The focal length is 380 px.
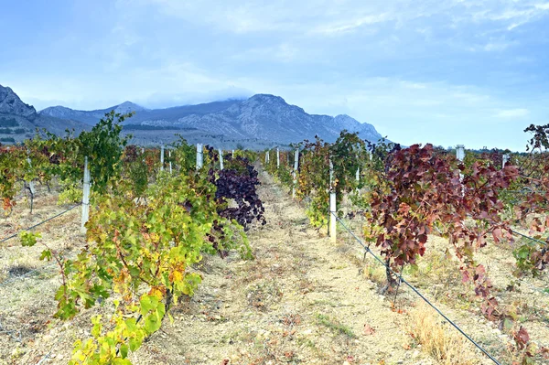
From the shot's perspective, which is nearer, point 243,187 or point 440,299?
point 440,299

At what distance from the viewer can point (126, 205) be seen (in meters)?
4.32

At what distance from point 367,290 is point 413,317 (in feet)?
4.01

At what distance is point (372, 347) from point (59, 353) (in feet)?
9.60

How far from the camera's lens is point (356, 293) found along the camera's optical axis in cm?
516

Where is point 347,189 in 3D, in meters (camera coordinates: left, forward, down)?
(-1.82, 9.62, 0.18)

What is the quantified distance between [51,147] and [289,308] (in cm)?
713

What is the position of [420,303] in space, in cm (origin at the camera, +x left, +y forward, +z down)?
(-175, 459, 144)

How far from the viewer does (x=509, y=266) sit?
651cm

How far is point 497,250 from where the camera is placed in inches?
297

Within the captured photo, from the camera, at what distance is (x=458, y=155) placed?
32.3 feet

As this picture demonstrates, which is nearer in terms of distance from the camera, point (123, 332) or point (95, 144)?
point (123, 332)

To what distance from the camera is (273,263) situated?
6.54 m

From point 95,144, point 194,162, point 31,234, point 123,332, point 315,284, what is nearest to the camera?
point 123,332

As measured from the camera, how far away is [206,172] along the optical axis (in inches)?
246

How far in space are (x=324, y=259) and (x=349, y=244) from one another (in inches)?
51.0

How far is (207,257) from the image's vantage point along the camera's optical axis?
7.05m

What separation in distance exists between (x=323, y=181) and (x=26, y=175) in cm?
773

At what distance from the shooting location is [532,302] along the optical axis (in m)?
4.95

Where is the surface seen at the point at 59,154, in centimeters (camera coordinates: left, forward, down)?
(518, 926, -68)

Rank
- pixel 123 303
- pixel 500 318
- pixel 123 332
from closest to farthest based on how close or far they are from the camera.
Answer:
pixel 123 332 → pixel 500 318 → pixel 123 303

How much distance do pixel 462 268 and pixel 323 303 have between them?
68.4 inches

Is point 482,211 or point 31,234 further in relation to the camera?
point 482,211
